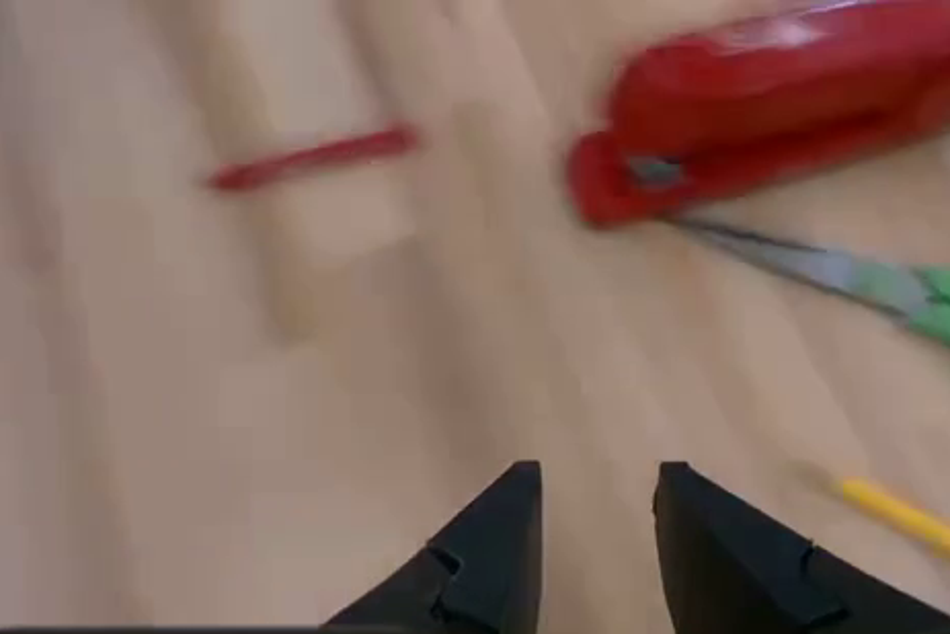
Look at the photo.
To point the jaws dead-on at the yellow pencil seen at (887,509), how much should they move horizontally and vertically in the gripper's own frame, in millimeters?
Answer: right: 107 mm; down: 67 mm
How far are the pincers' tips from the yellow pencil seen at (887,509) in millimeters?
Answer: 162 mm
